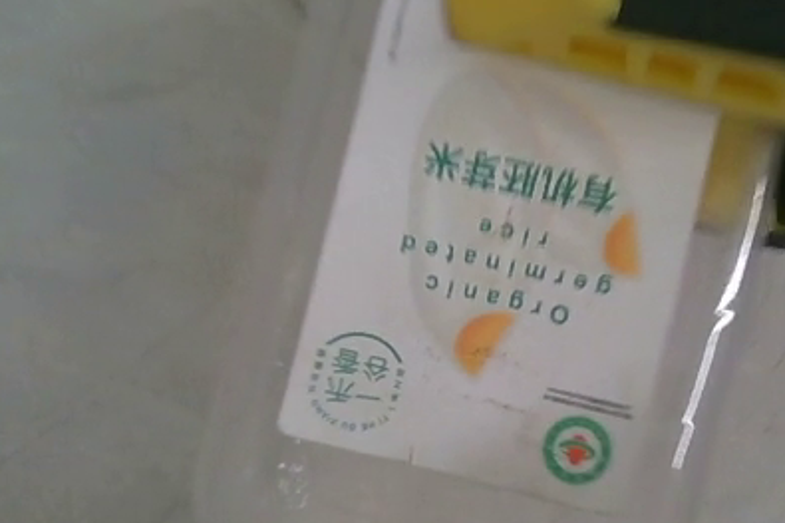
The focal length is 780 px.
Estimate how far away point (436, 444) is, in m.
0.129
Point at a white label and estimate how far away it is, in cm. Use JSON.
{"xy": [491, 303], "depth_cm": 12.7}
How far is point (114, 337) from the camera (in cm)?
28.6
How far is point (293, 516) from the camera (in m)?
0.131
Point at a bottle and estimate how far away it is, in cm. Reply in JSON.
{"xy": [483, 522], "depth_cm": 12.9}
